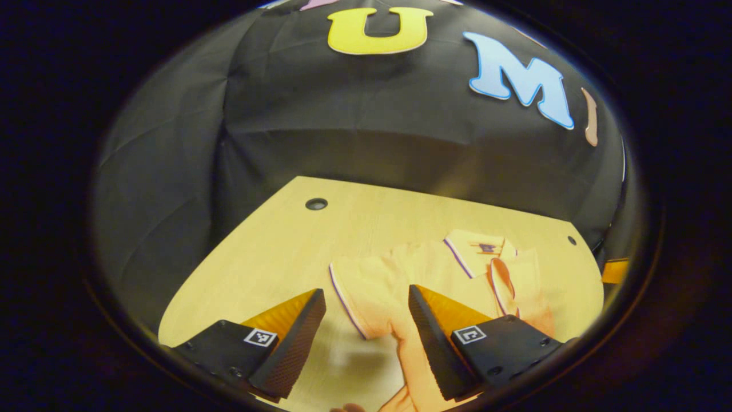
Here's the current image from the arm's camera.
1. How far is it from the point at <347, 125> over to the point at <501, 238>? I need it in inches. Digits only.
20.1
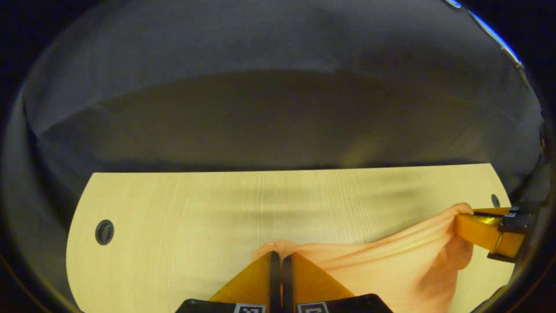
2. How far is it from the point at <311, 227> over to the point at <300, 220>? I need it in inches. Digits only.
0.8
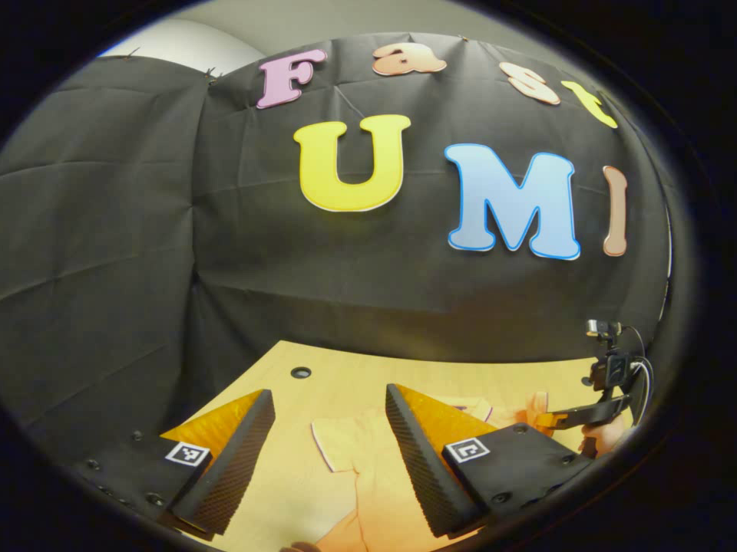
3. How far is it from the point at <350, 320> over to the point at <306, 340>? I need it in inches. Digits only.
6.9
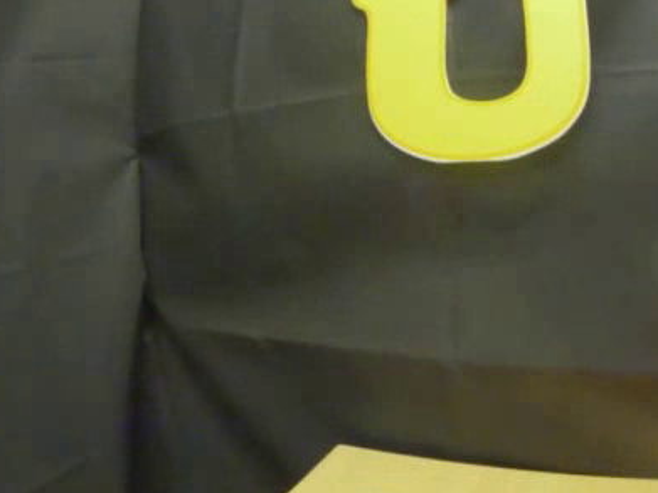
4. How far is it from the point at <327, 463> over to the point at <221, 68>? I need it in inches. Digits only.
32.0
